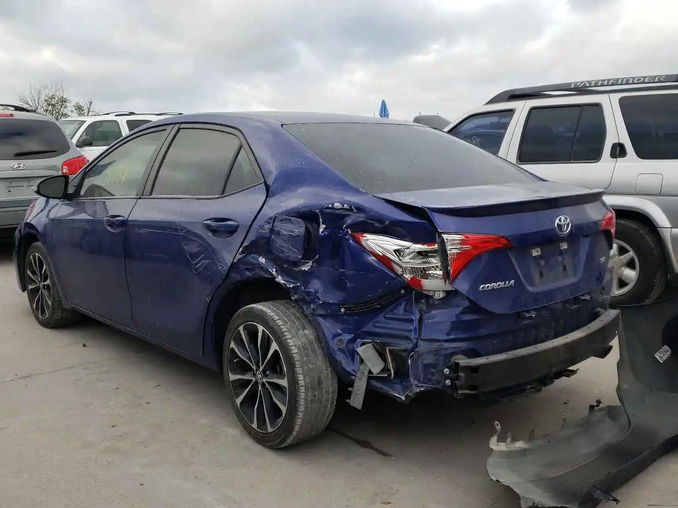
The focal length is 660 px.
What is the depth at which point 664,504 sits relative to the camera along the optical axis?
9.01ft

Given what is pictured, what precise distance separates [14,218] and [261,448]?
622cm

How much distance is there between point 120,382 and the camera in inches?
170

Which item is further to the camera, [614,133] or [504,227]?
[614,133]

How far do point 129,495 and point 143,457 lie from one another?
0.36m

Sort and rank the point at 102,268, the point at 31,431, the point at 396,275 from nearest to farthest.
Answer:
the point at 396,275 → the point at 31,431 → the point at 102,268

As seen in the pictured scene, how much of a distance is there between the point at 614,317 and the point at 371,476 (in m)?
1.45

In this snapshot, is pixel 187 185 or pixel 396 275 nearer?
pixel 396 275

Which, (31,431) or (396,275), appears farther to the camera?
(31,431)

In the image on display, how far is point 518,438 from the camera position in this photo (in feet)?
11.0

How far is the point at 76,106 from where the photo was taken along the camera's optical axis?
33.2 meters

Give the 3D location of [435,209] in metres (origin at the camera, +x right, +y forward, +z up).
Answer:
(0.40, 2.71, 0.18)

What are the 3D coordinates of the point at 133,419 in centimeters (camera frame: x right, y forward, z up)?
(-116, 375, -94)

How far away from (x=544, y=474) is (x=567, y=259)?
0.98 metres

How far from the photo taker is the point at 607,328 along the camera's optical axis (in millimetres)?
3167

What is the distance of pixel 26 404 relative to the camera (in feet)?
13.1

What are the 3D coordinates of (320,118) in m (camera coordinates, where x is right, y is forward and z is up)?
(-0.10, 3.86, 0.79)

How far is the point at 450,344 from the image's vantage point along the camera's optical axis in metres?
2.68

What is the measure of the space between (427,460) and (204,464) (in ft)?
3.59

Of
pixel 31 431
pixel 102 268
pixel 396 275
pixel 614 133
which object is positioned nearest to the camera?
pixel 396 275

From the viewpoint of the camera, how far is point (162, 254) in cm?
382

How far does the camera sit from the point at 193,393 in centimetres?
411

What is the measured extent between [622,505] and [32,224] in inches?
187
